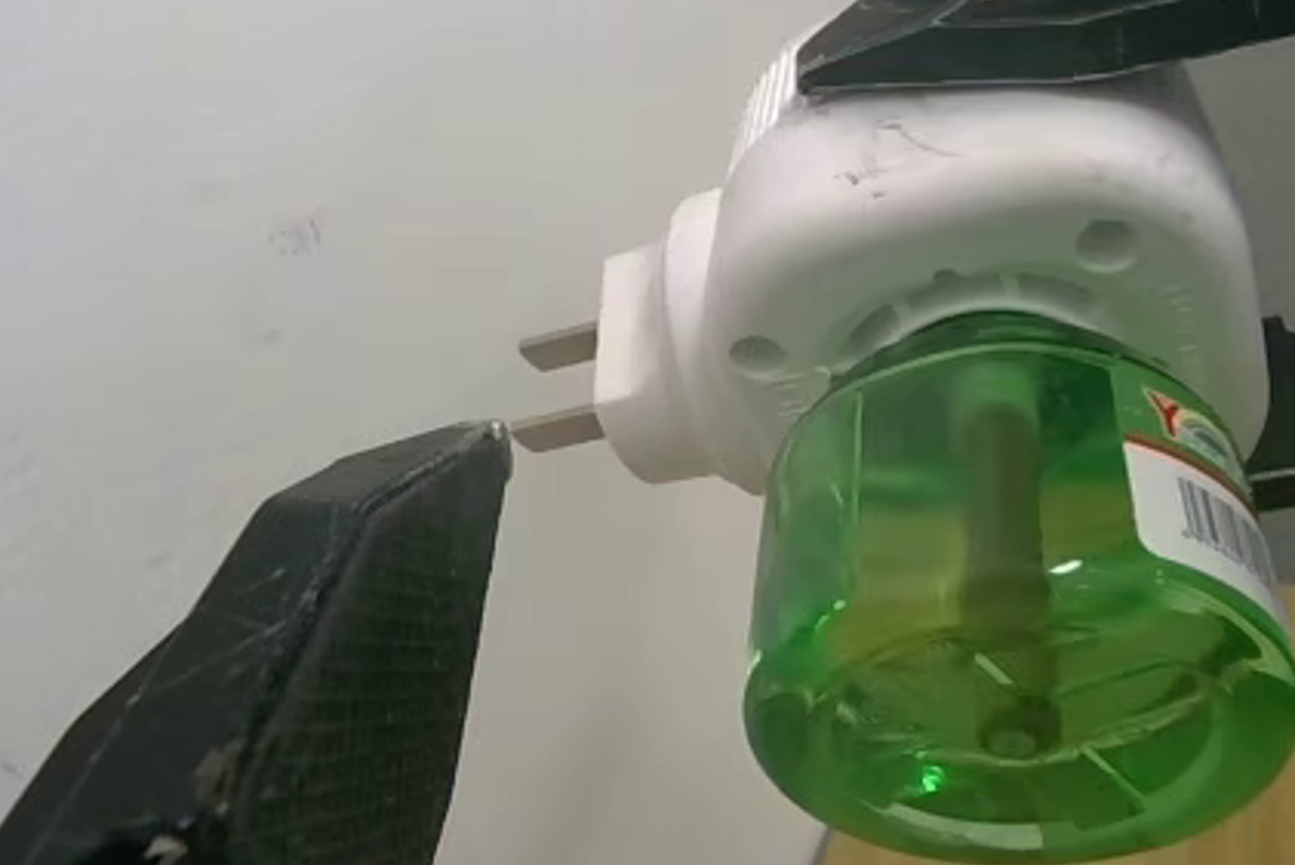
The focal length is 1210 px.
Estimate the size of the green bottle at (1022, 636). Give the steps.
Actual size ≈ 4.5 cm
Opposite edges: (1022, 315), (1022, 860)
Apparent size = 860 - 315 = 545 px
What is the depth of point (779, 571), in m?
0.097
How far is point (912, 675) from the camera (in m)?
0.091
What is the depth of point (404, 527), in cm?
7.9
